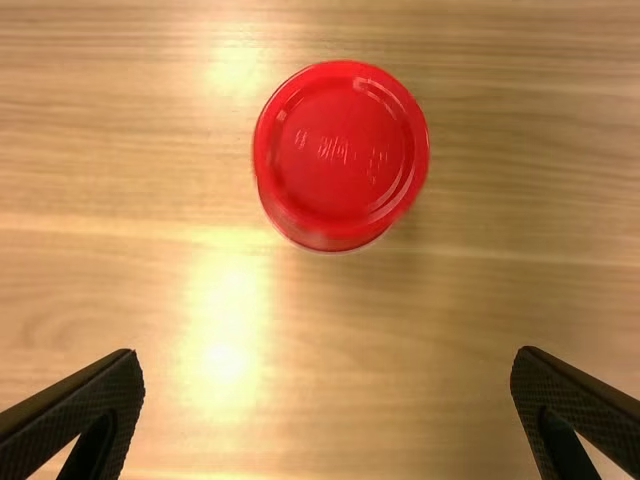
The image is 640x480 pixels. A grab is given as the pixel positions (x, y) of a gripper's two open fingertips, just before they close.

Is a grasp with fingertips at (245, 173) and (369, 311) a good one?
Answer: No

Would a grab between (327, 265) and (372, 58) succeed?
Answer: Yes

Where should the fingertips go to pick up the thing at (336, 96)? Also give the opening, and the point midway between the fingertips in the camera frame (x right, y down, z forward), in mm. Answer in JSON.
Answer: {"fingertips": [[243, 119], [429, 200]], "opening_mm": 86, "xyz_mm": [6, -33, 166]}

